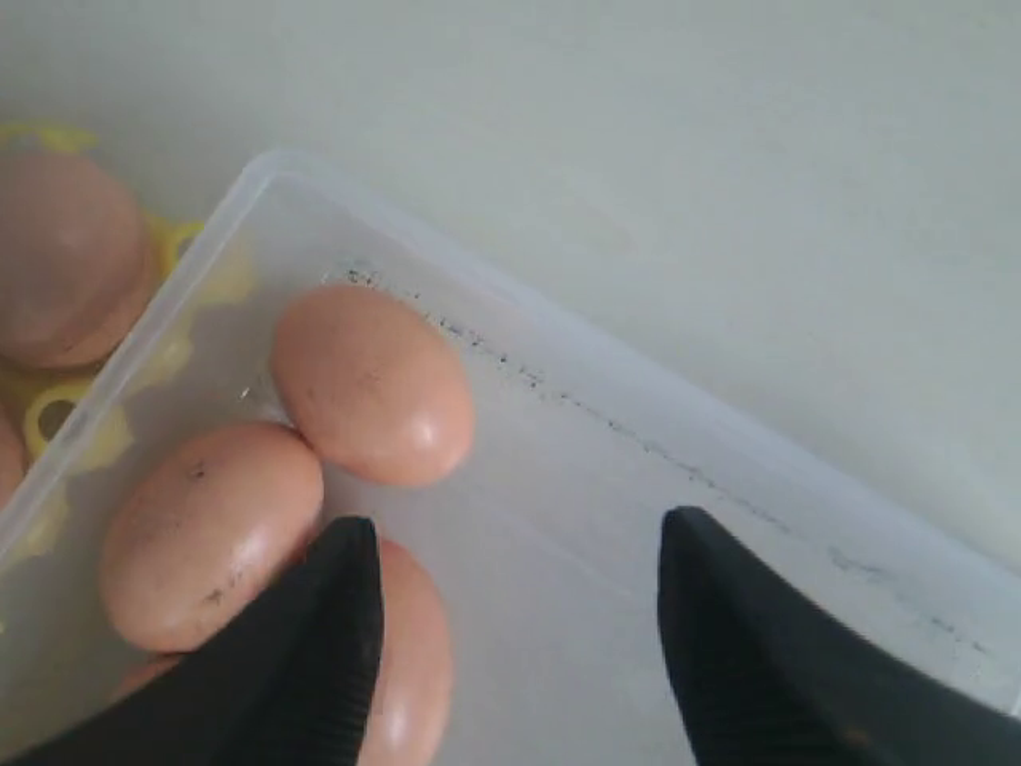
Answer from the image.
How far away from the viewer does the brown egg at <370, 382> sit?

Maybe 18.3 cm.

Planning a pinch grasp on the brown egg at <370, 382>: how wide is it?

It measures about 5.5 cm.

